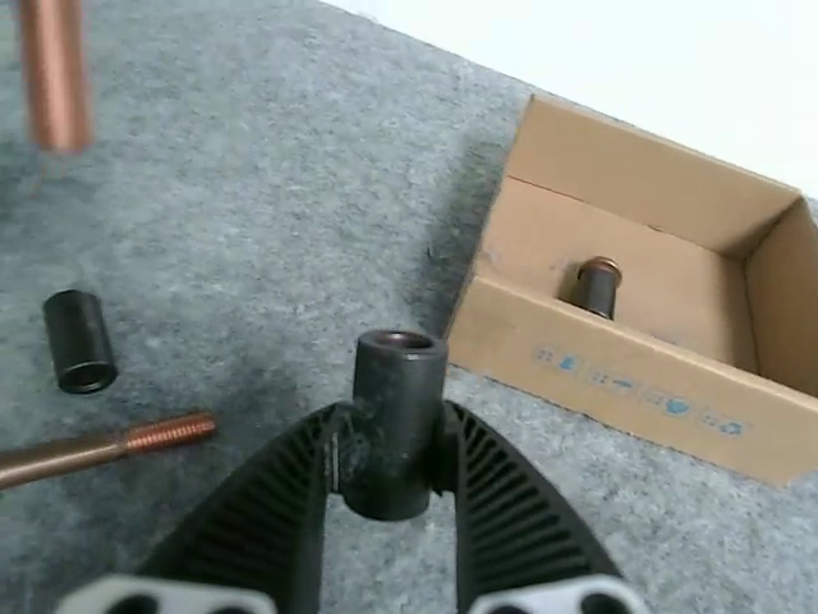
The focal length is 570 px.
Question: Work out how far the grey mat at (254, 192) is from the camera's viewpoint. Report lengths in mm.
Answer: That's 278 millimeters.

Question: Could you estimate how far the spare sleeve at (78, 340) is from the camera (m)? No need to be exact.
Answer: Close to 0.19 meters.

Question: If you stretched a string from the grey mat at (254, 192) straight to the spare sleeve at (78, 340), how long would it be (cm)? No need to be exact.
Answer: Estimated: 11 centimeters.

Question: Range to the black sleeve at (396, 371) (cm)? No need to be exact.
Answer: Estimated at 11 centimeters.

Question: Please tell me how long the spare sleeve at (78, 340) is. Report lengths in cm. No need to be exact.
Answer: I'd put the spare sleeve at (78, 340) at 4 centimeters.

